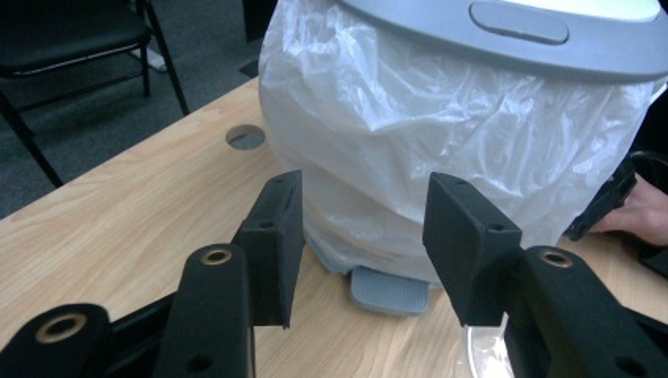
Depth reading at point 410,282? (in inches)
11.7
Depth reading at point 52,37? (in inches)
32.2
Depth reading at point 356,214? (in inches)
8.4
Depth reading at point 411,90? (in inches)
5.7
